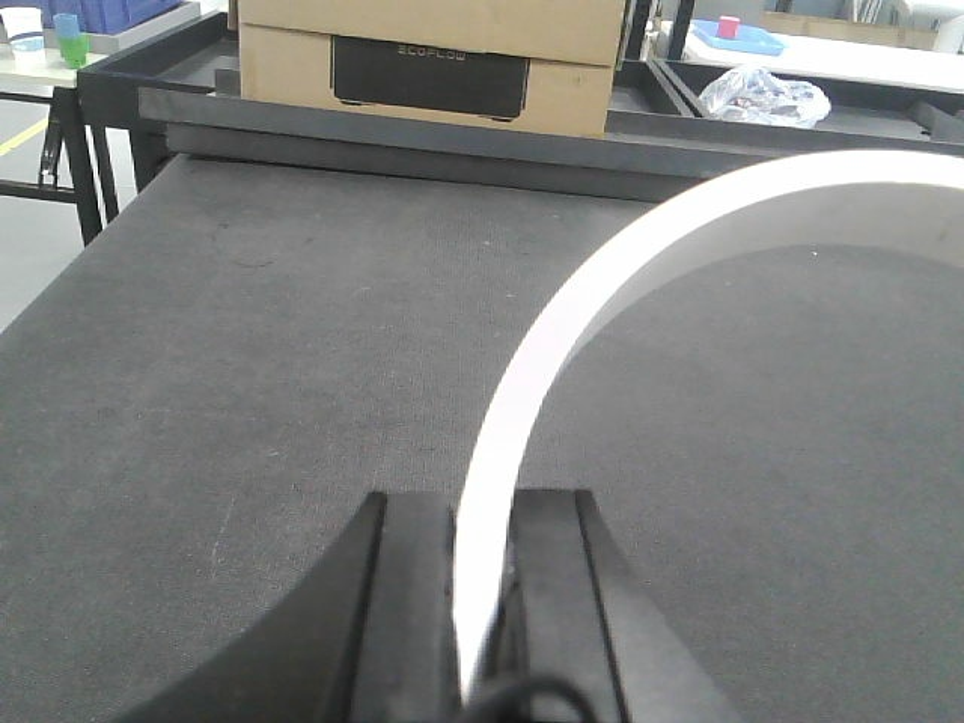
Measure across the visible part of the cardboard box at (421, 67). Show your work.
Actual size ≈ 45.8 cm
Edge pixels: (241, 67), (612, 67)
Apparent size = 612 - 241 = 371 px
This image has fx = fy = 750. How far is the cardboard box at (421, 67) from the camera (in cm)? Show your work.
Depth = focal length * actual size / apparent size = 750 * 45.8 / 371 = 92.6 cm
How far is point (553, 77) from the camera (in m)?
0.935
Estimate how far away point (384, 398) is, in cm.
58.7
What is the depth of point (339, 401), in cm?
57.8
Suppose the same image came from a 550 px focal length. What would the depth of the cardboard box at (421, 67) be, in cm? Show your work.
Depth = focal length * actual size / apparent size = 550 * 45.8 / 371 = 67.9 cm
